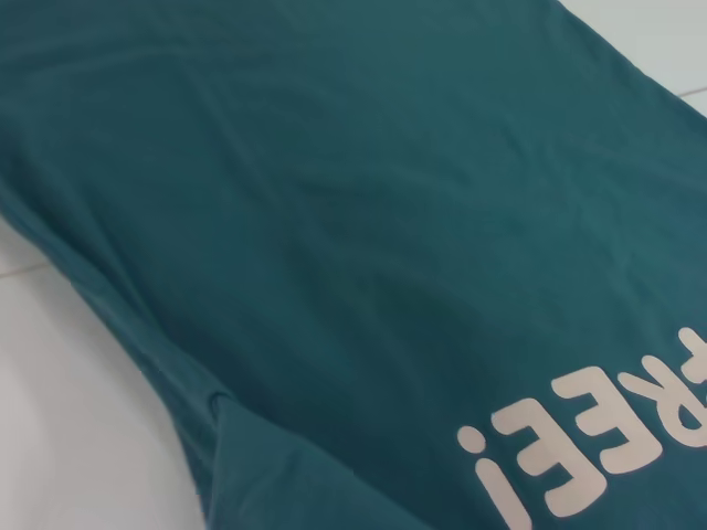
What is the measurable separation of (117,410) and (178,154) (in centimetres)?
16.9

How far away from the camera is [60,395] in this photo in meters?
0.292

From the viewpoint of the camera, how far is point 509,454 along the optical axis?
12.09 inches

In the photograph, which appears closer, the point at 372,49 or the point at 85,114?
the point at 85,114

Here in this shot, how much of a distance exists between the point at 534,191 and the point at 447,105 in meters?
0.096

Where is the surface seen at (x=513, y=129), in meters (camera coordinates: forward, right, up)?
(0.477, 0.117, 0.099)

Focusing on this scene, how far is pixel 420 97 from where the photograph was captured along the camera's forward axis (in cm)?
48.4

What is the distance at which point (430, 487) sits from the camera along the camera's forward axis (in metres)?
0.289

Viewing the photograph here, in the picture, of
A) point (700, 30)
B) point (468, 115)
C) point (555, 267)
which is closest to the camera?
point (555, 267)

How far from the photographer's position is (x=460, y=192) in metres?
0.422

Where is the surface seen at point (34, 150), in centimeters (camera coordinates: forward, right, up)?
(37.8, -17.3, 6.6)

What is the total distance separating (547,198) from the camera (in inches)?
17.03

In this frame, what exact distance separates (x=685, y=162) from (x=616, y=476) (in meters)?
0.270

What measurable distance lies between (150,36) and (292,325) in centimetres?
25.7

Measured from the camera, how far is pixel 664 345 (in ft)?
1.207

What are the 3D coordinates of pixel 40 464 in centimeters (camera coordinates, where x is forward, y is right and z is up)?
(27.2, -12.2, -7.8)

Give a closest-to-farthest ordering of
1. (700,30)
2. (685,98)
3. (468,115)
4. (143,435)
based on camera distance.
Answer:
(143,435) < (468,115) < (685,98) < (700,30)

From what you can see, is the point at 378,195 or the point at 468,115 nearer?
the point at 378,195

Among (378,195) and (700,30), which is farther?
(700,30)

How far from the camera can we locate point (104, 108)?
0.413 meters

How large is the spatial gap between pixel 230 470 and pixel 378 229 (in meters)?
0.172

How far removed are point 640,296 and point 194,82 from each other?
30.8cm

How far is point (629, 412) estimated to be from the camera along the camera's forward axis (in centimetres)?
33.4
